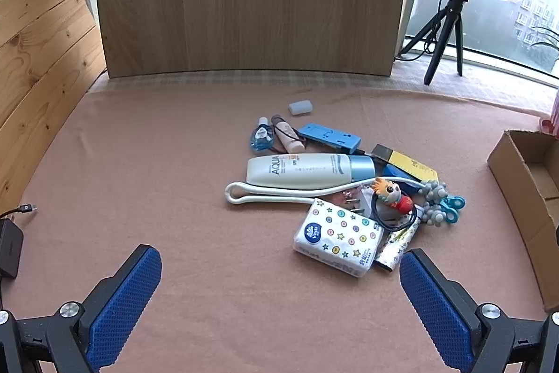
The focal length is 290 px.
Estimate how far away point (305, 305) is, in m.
0.24
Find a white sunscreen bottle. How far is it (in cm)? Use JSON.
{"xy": [308, 170], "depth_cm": 31.0}
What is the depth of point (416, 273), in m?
0.09
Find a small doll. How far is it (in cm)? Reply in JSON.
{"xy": [393, 195], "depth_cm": 27.0}
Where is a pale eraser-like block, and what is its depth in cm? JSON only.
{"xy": [300, 108], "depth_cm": 40.5}
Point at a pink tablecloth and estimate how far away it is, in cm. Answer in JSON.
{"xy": [186, 171], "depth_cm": 33.3}
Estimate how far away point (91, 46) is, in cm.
45.9
